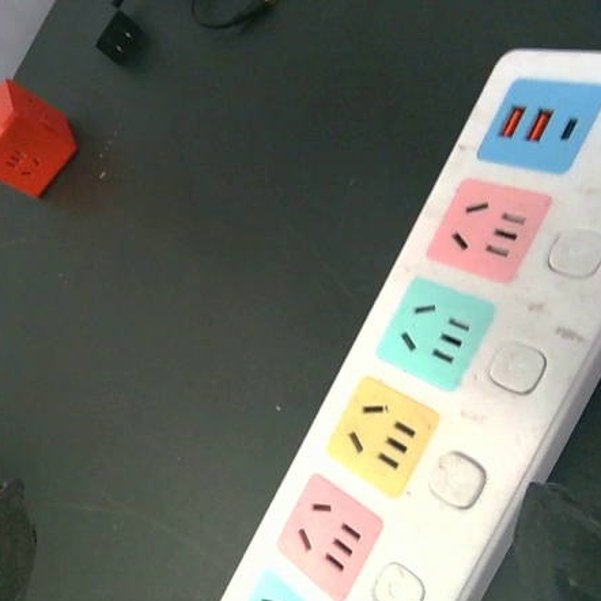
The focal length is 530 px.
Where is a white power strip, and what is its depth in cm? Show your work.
Pixel: (556, 207)
Edge pixels: (370, 313), (577, 419)
Size in the image = √((577 - 370)² + (419 - 313)²) = 233 px
Actual size ≈ 7.8 cm
Depth = focal length · actual size / size in the image = 530 · 7.8 / 233 = 17.7 cm
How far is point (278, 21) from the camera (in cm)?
33.8
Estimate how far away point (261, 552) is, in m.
0.21
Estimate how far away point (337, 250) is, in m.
0.26
